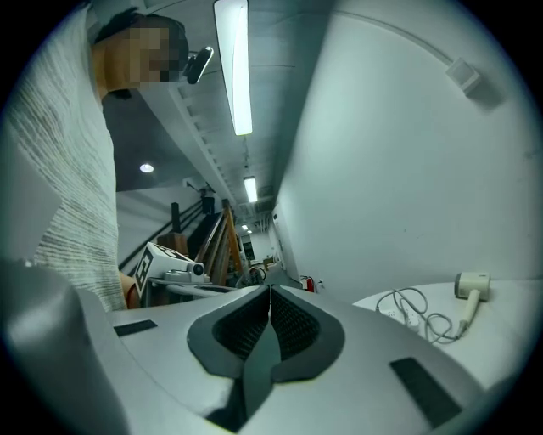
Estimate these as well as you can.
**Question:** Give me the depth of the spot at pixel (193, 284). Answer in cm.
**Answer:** Somewhere near 15.6 cm.

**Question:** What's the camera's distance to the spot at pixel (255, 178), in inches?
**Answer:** I'd estimate 107.6 in.

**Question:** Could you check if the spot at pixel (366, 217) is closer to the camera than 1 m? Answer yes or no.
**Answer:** yes

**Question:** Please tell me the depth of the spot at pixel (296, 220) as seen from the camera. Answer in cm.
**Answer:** Depth: 199.7 cm.

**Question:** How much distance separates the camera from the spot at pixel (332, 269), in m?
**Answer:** The depth is 1.179 m.

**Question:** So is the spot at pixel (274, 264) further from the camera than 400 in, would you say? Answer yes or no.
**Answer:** no

